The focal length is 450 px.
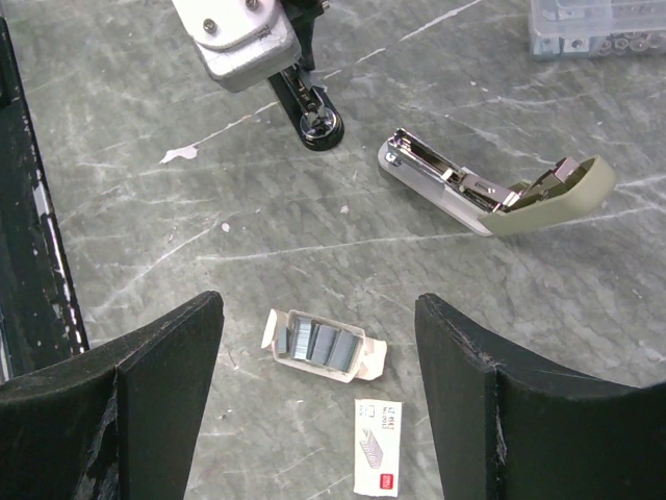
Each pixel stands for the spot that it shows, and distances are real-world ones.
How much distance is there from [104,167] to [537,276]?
36.2cm

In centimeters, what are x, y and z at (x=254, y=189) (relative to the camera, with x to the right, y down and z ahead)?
(-6.3, -4.9, 36.3)

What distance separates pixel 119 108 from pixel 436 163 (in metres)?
0.29

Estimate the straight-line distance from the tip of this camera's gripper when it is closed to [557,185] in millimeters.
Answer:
149

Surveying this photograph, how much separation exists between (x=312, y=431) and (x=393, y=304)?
0.334 ft

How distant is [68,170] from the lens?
400 millimetres

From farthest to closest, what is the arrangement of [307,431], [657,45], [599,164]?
[657,45] → [307,431] → [599,164]

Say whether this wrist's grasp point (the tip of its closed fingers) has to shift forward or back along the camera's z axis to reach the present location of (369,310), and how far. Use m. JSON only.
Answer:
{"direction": "forward", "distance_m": 0.171}

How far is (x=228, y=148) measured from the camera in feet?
1.24

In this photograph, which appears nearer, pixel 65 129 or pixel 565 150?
pixel 565 150

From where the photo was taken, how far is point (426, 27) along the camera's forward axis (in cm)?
38.0

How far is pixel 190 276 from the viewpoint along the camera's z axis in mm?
350

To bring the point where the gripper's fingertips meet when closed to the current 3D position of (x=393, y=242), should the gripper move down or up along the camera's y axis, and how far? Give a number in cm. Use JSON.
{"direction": "up", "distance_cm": 2.4}

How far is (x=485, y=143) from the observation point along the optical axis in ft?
1.12

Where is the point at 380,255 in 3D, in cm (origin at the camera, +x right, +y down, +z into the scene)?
(3.5, 0.4, 33.0)

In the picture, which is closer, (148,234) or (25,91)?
(148,234)

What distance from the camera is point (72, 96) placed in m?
0.42

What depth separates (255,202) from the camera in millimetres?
359

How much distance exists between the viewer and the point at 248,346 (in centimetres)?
32.7

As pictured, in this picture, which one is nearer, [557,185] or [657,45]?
[557,185]

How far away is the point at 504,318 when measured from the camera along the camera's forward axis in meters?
0.30

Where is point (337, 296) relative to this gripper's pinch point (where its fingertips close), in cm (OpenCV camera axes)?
(0.8, 1.5, 17.7)

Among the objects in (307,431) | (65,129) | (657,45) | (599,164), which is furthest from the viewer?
(65,129)

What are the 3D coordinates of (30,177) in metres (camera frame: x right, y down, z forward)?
(-0.272, -0.065, 0.403)

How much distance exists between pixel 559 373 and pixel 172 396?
0.275 feet

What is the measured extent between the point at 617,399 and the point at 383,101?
35.0 cm

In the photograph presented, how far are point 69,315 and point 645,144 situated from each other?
0.46 metres
